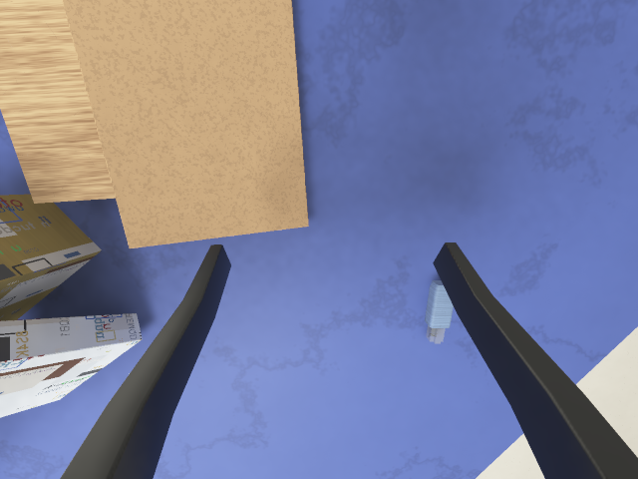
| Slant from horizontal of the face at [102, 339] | 90 degrees |
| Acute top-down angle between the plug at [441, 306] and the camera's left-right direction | 89 degrees |
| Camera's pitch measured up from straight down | 14 degrees |
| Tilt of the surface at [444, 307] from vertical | 90 degrees |
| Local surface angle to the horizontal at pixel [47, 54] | 0 degrees |
